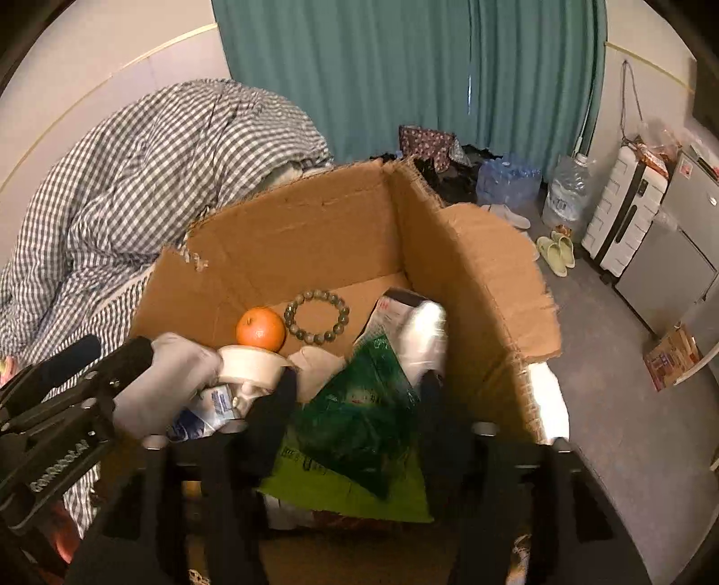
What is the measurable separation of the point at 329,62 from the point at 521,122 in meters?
1.29

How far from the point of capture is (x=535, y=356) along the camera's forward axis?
10.1 cm

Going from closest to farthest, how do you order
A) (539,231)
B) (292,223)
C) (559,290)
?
(292,223), (559,290), (539,231)

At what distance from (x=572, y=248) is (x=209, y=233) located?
59.30 inches

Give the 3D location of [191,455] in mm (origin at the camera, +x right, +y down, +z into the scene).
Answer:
(-49, 45, 61)

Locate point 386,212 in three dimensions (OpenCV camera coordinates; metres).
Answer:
(0.026, -0.088, 0.264)

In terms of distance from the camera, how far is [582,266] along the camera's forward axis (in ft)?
3.52

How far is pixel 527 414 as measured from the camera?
0.299 ft

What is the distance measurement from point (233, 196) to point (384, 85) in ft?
4.76

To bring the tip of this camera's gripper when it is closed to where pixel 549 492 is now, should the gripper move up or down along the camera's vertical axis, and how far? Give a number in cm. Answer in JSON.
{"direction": "down", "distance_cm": 1.7}

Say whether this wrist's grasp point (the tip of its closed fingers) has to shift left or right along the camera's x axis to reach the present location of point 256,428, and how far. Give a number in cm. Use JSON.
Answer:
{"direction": "left", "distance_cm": 3.4}

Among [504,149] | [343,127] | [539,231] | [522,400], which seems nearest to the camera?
[522,400]

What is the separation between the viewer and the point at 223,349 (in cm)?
21.8

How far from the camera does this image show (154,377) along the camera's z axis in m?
0.14

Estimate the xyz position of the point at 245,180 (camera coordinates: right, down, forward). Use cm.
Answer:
(-20.9, -22.0, 44.1)

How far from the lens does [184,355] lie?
17.8cm

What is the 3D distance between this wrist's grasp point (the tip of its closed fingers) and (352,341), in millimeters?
162

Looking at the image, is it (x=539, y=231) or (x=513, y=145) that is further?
(x=513, y=145)

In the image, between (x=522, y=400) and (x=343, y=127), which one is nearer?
(x=522, y=400)

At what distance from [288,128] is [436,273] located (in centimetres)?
51.3

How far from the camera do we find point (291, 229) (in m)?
0.27

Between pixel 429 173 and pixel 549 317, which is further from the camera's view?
pixel 429 173

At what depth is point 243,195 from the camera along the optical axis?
18.00 inches

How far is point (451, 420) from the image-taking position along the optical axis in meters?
0.08

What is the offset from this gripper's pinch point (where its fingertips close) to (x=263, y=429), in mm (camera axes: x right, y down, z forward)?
(-32, 4, -52)

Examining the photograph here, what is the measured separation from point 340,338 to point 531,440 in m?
0.23

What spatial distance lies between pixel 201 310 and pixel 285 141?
1.259ft
